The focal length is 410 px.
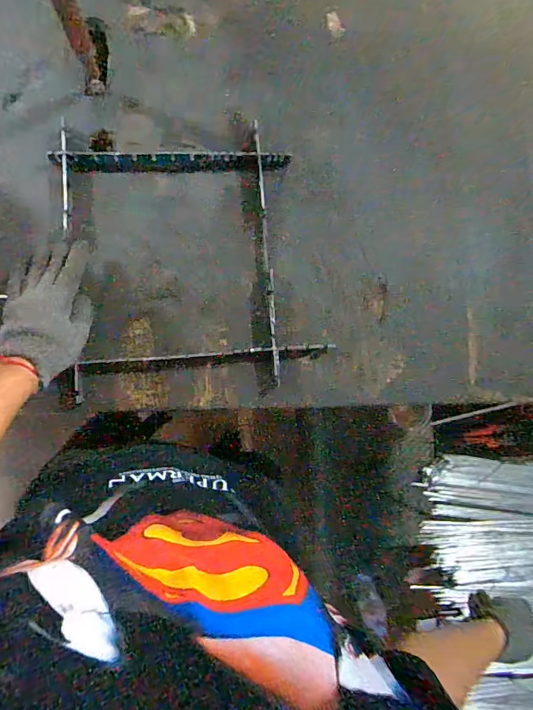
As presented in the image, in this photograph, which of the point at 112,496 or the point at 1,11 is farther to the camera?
the point at 1,11

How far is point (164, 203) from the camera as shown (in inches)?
22.68

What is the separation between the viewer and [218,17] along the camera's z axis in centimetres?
60.0

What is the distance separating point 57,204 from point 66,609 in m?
0.50

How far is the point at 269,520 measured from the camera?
1.03 m

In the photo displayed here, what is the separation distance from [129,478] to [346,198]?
0.43 m

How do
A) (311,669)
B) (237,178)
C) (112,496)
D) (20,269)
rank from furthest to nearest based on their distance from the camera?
(237,178), (20,269), (112,496), (311,669)

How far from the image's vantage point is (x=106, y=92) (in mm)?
575

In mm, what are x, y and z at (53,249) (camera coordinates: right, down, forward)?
(-272, -135, 526)

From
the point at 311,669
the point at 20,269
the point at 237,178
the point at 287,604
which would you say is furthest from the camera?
the point at 237,178

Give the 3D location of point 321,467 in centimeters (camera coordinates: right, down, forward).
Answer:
(12.8, 26.2, 95.2)

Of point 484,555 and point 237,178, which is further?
point 484,555

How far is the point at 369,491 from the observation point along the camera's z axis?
874 mm

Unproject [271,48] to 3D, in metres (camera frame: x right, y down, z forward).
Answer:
(0.008, -0.444, 0.595)

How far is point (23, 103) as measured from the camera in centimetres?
56.1

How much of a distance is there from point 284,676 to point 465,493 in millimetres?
678

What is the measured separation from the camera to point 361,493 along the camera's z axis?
0.89m

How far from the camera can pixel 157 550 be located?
0.29 meters

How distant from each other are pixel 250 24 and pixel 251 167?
0.735 feet

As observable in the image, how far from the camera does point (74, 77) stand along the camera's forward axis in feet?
1.84

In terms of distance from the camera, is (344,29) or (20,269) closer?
(20,269)

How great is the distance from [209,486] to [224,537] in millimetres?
80

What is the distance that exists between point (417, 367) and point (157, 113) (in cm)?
60.5
